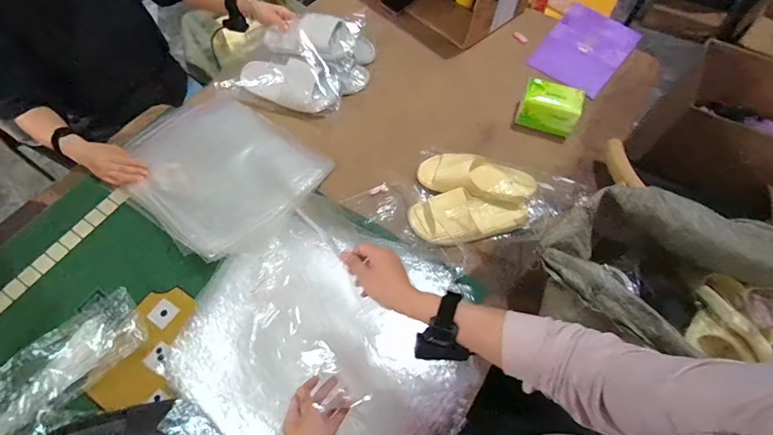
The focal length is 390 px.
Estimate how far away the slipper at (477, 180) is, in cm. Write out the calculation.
Edge pixels: (417, 169), (536, 183)
Physical span across the view ≈ 25.8 cm
Span in the image = sqrt((536 - 417)^2 + (183 - 169)^2) = 120 px
Depth = focal length * physical span / span in the image = 390 * 25.8 / 120 = 83.8 cm
